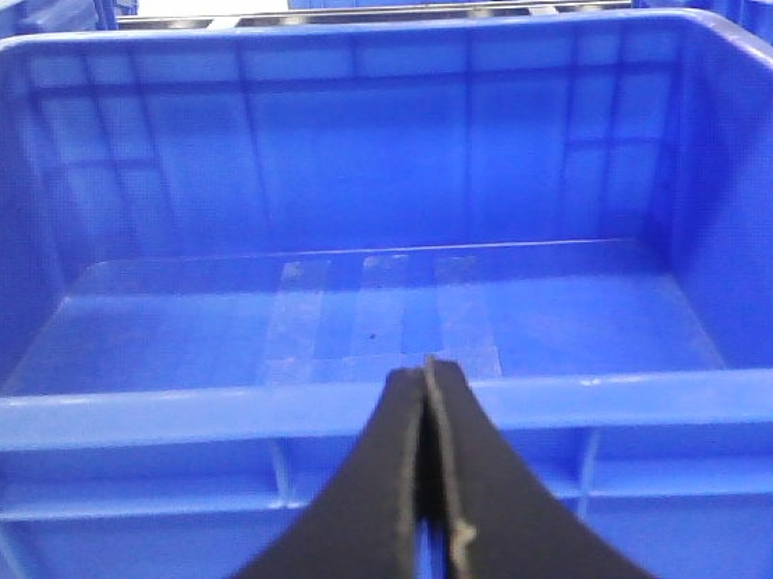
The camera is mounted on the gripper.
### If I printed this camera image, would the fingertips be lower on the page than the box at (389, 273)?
Yes.

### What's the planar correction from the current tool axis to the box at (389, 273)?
You'd move 1.7 centimeters left and 11.2 centimeters down.

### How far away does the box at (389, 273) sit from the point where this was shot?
Roughly 44.7 centimeters from the viewpoint.

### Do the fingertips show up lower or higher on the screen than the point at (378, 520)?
The fingertips are higher in the picture.

